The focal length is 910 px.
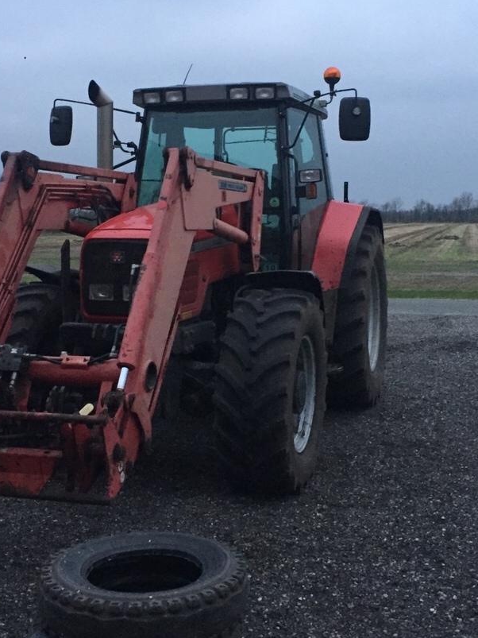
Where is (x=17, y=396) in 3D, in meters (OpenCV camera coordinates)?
(-1.22, 0.42, 5.04)

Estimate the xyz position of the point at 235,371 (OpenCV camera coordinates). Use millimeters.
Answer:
(-21, 297, 5237)

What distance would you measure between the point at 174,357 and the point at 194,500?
0.86 m

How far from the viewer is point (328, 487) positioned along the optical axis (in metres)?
5.72

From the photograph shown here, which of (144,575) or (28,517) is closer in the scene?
(144,575)

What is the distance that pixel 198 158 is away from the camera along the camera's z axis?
17.7 feet

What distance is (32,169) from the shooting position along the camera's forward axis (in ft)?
18.7

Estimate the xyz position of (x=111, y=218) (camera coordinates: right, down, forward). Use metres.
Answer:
(-0.91, -0.72, 6.45)

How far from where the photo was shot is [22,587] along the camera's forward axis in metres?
4.30

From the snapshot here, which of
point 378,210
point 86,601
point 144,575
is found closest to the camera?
point 86,601

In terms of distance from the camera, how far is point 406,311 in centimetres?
1589

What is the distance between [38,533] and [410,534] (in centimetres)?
198

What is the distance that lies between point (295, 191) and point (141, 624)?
408 cm

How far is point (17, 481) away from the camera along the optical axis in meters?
4.45

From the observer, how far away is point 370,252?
7600 mm

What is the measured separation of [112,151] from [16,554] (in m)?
3.40

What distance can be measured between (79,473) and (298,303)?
1.84m

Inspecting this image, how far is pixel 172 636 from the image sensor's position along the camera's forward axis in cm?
334

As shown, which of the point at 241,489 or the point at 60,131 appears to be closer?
the point at 241,489

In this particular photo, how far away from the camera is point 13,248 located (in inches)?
222

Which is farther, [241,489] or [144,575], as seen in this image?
[241,489]

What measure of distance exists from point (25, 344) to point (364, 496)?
2391 millimetres

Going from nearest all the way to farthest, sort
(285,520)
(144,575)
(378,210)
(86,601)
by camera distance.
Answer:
(86,601)
(144,575)
(285,520)
(378,210)
